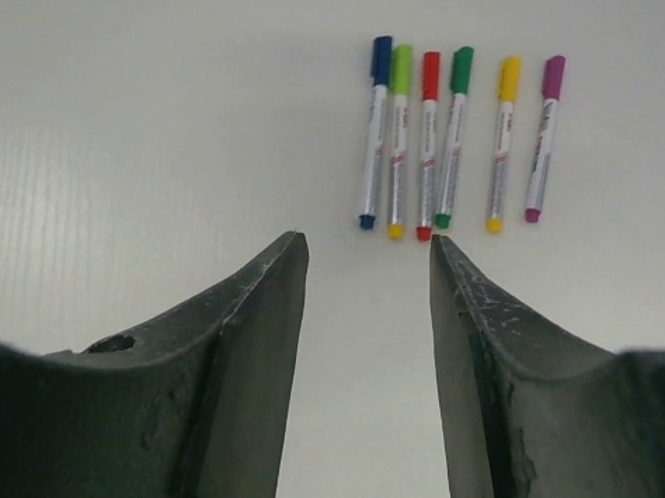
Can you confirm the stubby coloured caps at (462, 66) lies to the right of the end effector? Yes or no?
yes
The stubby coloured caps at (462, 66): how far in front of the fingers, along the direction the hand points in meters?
~0.243 meters
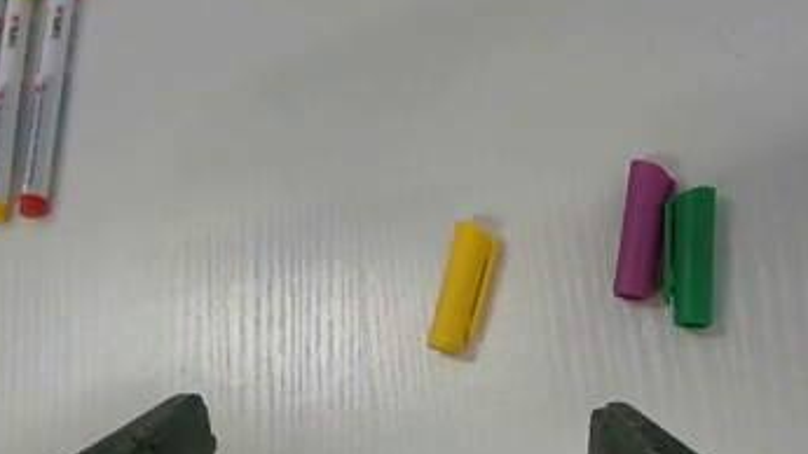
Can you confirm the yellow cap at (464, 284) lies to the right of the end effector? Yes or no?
yes
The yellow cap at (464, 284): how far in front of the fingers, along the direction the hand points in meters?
~0.109 meters
